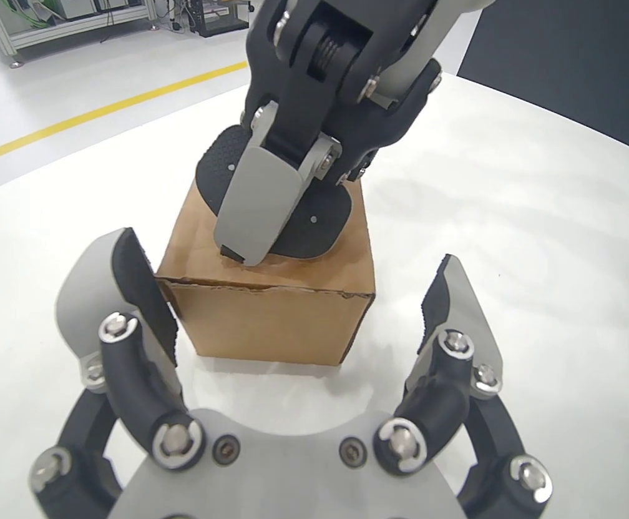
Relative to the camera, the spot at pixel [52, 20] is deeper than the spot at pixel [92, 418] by 178.3 centimeters.
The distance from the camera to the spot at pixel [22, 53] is 192.9 centimeters.
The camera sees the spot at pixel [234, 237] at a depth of 10.3 centimeters.
